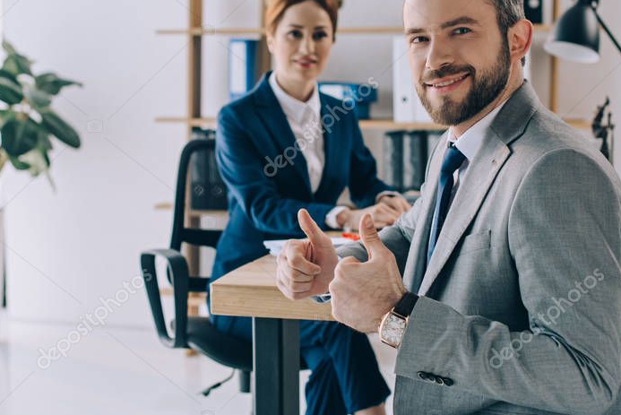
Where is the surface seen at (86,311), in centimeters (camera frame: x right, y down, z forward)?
(-117, 54, 450)

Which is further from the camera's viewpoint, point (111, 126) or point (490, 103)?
point (111, 126)

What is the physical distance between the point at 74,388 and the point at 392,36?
6.98 feet

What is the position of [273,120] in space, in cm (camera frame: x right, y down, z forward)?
(-11, -26, 253)

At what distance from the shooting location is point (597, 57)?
3.44 m

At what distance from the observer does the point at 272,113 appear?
100 inches

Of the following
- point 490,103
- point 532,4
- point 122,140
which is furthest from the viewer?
point 122,140

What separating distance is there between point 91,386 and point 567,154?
9.33 feet

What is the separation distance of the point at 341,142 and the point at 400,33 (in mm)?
1480

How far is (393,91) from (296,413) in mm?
2467

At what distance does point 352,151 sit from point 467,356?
5.48 ft

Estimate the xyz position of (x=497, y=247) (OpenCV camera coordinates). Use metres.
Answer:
(0.24, 0.05, 1.13)

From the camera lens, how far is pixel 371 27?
398 cm

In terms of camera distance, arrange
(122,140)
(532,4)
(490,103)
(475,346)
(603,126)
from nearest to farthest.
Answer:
1. (475,346)
2. (490,103)
3. (603,126)
4. (532,4)
5. (122,140)

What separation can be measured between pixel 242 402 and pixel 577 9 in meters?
2.01

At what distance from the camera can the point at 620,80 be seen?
3909 mm

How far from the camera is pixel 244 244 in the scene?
8.02 ft

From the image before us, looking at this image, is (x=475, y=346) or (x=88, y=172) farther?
(x=88, y=172)

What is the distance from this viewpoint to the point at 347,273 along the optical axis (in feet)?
3.75

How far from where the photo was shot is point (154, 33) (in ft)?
13.9

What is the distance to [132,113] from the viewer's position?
433cm

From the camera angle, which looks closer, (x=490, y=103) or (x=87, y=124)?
(x=490, y=103)

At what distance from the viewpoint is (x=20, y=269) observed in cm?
457
